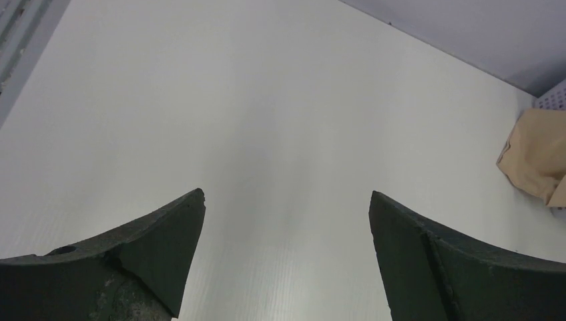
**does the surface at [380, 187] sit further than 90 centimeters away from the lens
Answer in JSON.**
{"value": false}

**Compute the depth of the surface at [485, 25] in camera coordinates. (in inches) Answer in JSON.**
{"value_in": 21.8}

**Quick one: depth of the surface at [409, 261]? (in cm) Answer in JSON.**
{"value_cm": 10.1}

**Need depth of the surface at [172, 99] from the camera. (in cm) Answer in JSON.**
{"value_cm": 38.7}

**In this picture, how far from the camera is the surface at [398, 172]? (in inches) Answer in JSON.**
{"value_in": 19.1}

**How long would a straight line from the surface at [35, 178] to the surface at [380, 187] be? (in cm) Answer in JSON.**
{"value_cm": 45.4}

